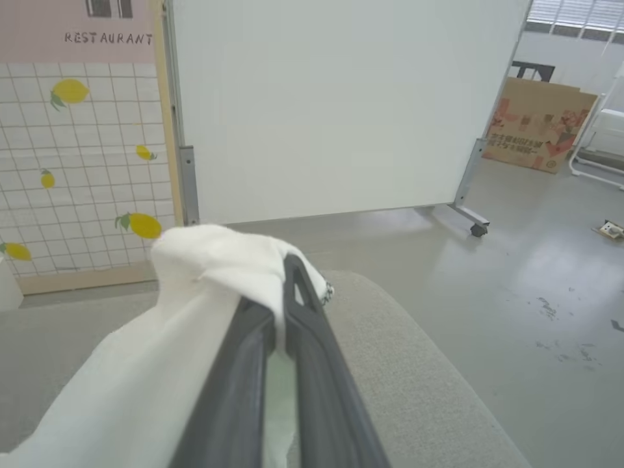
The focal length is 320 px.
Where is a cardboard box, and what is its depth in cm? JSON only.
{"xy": [541, 123], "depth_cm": 192.4}
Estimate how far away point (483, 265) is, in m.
1.210
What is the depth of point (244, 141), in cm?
100.6
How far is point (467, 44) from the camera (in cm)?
101.8
